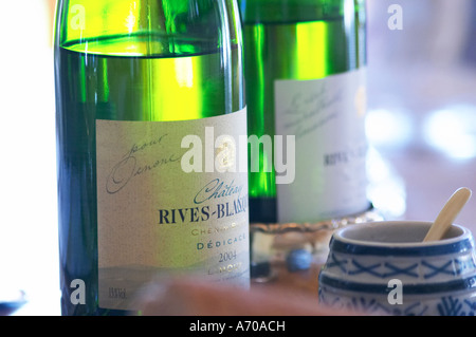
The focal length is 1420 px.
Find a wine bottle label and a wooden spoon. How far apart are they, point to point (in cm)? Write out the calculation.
Wine bottle label: pixel (170, 204), depth: about 66.1 cm
Wooden spoon: pixel (447, 214), depth: about 61.2 cm
Difference across the image: about 12.2 cm
Depth difference = 66.1 - 61.2 = 4.9 cm
Total distance = sqrt(difference across the image^2 + depth difference^2) = sqrt(12.2^2 + 4.9^2) = 13.1 cm
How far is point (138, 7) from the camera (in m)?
0.73
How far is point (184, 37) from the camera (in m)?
0.73
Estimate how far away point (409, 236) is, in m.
0.63
